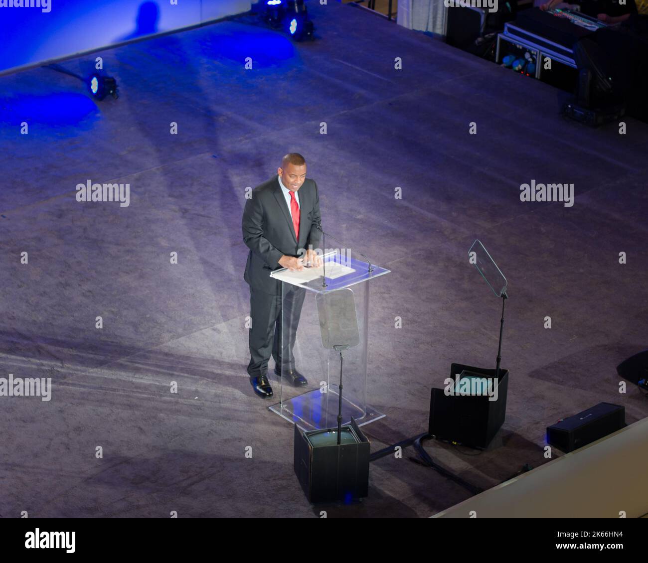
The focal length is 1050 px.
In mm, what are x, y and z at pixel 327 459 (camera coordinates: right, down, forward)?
(20, 943, 5555)

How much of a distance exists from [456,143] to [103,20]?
14.6ft

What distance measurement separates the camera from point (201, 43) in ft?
40.4

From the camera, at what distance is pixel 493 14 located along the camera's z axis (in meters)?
12.2

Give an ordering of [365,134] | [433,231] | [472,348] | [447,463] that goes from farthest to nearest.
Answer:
[365,134], [433,231], [472,348], [447,463]

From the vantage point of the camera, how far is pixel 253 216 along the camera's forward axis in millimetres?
6102

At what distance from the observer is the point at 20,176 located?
368 inches

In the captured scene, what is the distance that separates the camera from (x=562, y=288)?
783cm

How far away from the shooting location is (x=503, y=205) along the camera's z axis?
9.02 meters

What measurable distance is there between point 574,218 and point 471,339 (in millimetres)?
2183

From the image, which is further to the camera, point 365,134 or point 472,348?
point 365,134

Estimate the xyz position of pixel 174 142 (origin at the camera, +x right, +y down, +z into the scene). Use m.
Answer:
(-1.43, -1.33, 10.00)

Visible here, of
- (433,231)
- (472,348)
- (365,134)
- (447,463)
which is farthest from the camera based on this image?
(365,134)

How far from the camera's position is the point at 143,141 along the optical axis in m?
10.0

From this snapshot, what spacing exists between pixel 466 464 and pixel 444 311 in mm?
1714

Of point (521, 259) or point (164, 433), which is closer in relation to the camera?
point (164, 433)

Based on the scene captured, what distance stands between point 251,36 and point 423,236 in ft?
16.6

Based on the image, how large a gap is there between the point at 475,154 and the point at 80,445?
5238mm

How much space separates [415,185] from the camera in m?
9.37

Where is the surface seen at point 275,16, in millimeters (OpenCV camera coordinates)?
(-584, -3189, 12570)

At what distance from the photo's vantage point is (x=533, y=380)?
6789 millimetres

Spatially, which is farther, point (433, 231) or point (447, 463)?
point (433, 231)

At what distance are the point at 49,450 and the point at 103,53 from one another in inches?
274
